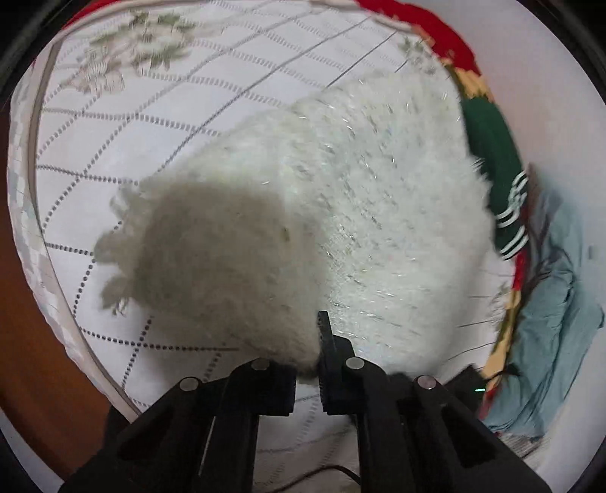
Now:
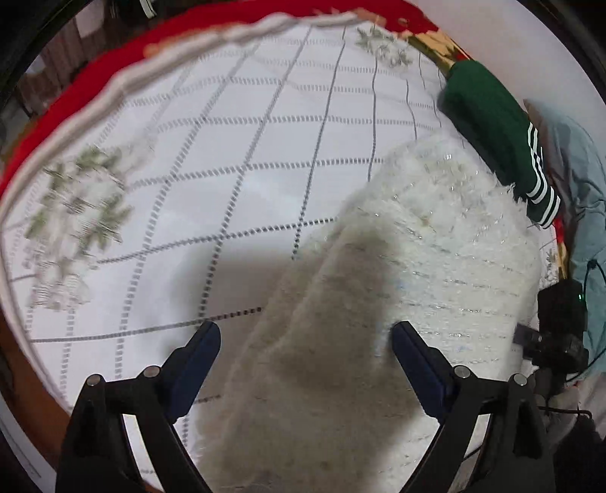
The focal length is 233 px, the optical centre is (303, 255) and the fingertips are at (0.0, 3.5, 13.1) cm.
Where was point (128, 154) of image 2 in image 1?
[200, 28]
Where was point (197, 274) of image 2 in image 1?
[214, 103]
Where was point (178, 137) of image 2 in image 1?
[242, 33]
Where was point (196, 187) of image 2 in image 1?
[240, 63]
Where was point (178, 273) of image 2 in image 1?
[201, 96]
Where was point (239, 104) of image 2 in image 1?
[292, 35]
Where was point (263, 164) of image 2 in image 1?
[290, 72]
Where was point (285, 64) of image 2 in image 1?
[336, 30]
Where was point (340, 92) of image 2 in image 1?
[365, 64]
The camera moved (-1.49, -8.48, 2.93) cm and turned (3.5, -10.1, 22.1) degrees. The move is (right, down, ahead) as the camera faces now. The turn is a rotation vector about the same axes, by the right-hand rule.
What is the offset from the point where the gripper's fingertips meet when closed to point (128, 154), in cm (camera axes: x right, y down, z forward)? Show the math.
Same point in image 1: (200, 28)
Lens distortion: too large to triangulate
Estimated depth ≈ 12.8 cm
Right of the camera ≈ -13.5 cm
Down from the camera ≈ -7.8 cm
From the fingertips = (right, down, depth) − fingertips = (-13.5, -7.8, 12.8) − (0.0, 3.5, 13.1) = (-13.5, -11.3, -0.3) cm
Between the fingers? no
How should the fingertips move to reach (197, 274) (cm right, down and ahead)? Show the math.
Same point in image 1: (214, 103)
Lens distortion: too large to triangulate
Estimated depth ≈ 12.4 cm
Right of the camera ≈ -6.1 cm
Down from the camera ≈ 1.1 cm
From the fingertips = (right, down, depth) − fingertips = (-6.1, 1.1, 12.4) − (0.0, 3.5, 13.1) = (-6.1, -2.4, -0.7) cm
Between the fingers? no
